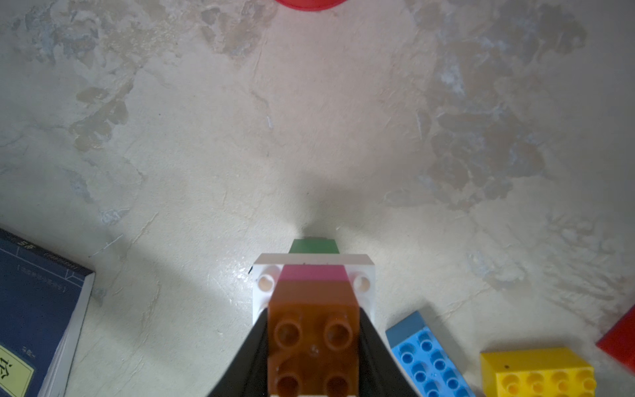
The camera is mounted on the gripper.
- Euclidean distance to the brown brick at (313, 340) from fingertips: 12 mm
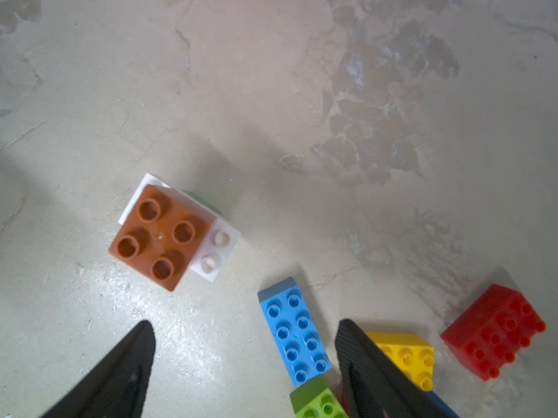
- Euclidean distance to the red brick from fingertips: 215 mm
